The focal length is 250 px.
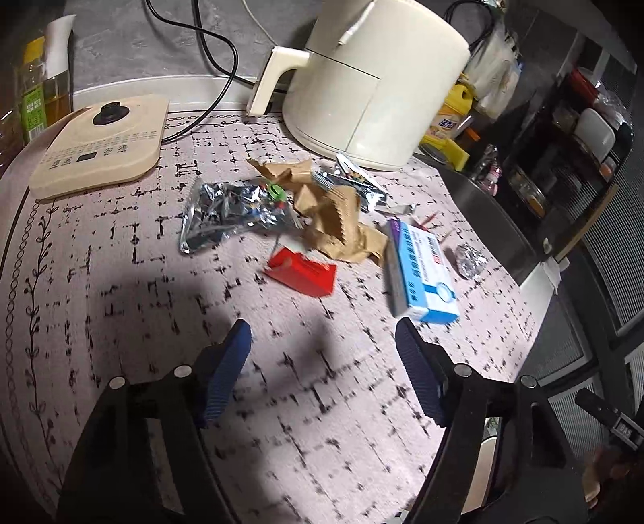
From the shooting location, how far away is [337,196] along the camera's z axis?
14.8 cm

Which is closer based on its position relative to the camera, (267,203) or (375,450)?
(375,450)

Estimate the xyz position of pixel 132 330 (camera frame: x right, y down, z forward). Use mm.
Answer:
(-121, 46, 119)

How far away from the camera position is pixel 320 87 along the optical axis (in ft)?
0.830

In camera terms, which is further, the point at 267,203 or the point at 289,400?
the point at 267,203

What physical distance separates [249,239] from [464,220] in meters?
0.364

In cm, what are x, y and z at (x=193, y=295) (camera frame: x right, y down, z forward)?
(-8.7, 2.5, 15.2)

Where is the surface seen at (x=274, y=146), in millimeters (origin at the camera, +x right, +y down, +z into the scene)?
(-62, -147, 300)

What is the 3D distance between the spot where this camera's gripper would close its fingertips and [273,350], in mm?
44

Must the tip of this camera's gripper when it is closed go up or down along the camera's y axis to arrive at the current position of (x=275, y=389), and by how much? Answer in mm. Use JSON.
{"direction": "down", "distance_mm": 45}

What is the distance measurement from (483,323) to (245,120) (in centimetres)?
43.4

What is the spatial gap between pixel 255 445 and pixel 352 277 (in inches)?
6.00

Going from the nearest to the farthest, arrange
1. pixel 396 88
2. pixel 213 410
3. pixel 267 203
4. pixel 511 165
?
pixel 213 410 → pixel 267 203 → pixel 396 88 → pixel 511 165

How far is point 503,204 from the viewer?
0.568m

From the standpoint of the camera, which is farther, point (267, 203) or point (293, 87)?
point (293, 87)

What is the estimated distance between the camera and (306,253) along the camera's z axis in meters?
0.210

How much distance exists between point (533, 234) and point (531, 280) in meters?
0.226

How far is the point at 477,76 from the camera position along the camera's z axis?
1.365ft

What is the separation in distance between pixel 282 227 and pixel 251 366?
0.109 metres

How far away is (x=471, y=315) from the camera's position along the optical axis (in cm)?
23.9

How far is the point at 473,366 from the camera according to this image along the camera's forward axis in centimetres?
19.6

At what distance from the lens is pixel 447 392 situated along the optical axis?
2.61 inches

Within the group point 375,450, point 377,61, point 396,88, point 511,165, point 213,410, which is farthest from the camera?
point 511,165

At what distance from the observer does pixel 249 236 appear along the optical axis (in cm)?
19.9

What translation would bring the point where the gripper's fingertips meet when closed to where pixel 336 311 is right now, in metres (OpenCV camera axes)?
(0.012, 0.005, 0.054)

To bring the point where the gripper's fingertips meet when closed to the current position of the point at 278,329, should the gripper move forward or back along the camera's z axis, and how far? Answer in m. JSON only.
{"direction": "forward", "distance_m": 0.029}

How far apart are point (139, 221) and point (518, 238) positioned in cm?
76.6
